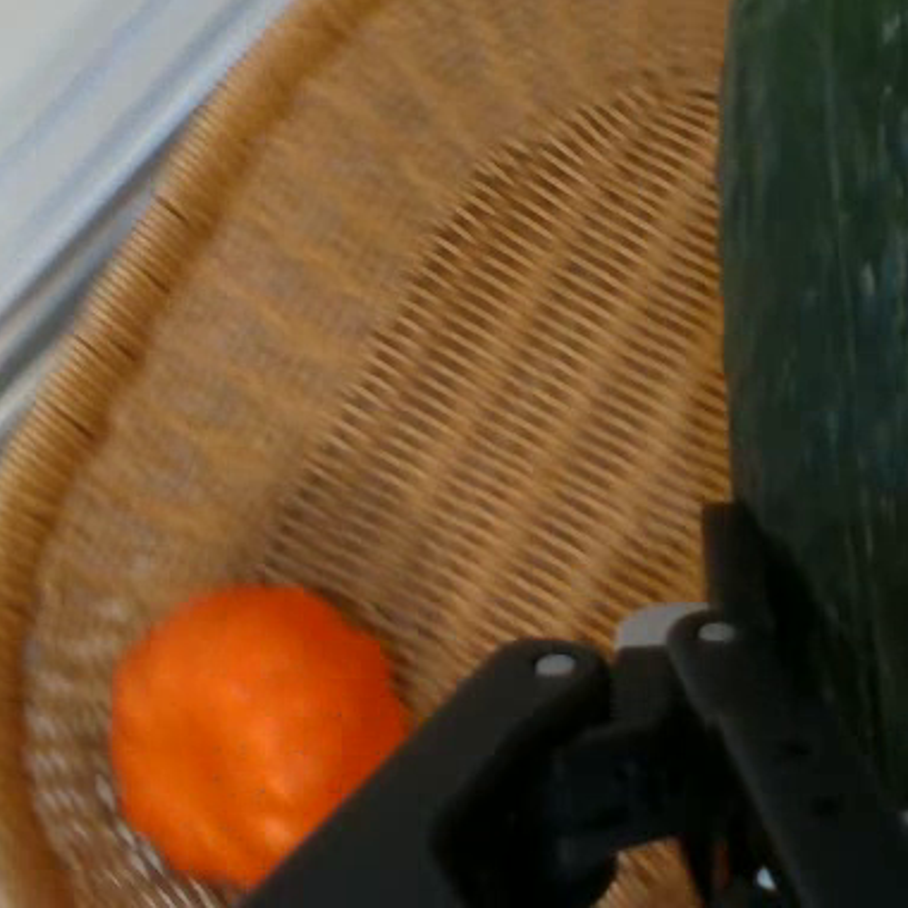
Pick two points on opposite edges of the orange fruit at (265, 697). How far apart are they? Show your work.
True size ≈ 7.8 cm
Endpoints: (130, 827), (350, 618)
Apparent size = √((350 − 130)² + (827 − 618)²) = 303 px
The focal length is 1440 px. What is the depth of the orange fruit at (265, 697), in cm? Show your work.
Depth = focal length × true size / apparent size = 1440 × 7.8 / 303 = 37.1 cm
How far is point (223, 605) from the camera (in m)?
0.39
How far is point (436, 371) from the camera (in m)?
0.45
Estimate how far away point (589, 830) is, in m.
0.13
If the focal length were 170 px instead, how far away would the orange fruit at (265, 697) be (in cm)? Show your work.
Depth = focal length × true size / apparent size = 170 × 7.8 / 303 = 4.4 cm
